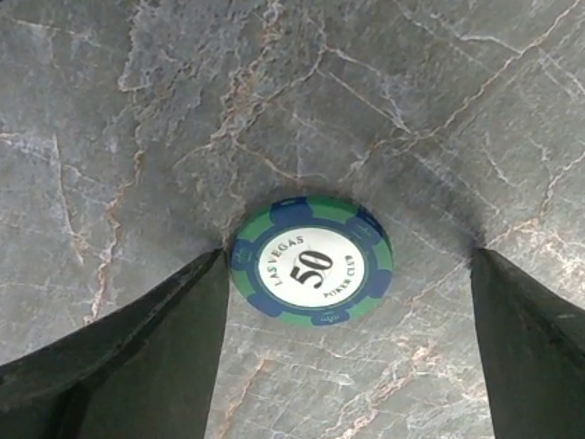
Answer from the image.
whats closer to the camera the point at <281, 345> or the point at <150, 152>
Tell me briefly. The nearer one is the point at <150, 152>.
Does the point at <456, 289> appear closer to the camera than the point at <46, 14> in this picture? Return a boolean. false
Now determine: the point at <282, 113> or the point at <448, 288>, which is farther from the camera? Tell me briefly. The point at <448, 288> is deeper.
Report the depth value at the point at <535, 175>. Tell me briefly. The point at <535, 175> sits about 13.2cm away.
